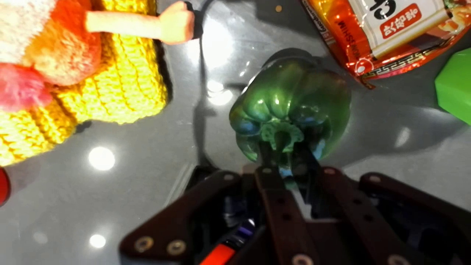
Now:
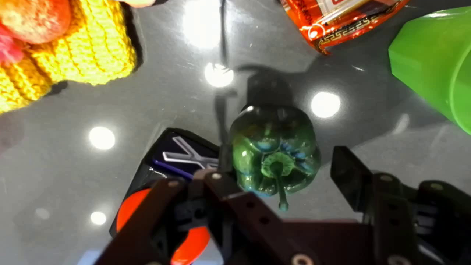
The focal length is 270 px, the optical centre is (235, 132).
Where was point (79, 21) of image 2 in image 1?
[108, 59]
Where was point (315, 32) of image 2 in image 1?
[362, 67]
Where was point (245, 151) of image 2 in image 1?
hidden
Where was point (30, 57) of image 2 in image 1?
[56, 98]
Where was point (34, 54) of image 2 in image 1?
[59, 95]
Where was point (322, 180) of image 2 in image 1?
hidden
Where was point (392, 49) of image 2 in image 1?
[441, 82]
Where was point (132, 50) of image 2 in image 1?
[164, 87]
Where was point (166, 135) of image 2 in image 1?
[196, 173]
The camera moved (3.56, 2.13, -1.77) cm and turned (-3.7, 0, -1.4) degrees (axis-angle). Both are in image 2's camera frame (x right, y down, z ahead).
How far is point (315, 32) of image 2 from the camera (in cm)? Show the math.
Same point in image 1: (362, 67)
Lens distortion: small
Without the rotation = (362, 67) rotated by (3.7, 0, 1.4) degrees = (366, 51)
Disparity in x = 366 - 315 = 51 px
Pixels from centre = 366 - 235 = 131 px
Depth = (focal length * move right - pixels from centre * move ahead) / disparity = (270 * 3.56 - 131 * (-1.77)) / 51 = (961.2 - (-231.87)) / 51 = 1193.07 / 51 = 23.4 cm
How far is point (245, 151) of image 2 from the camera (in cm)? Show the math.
Same point in image 1: hidden, so can't triangulate
Depth: about 23.0 cm
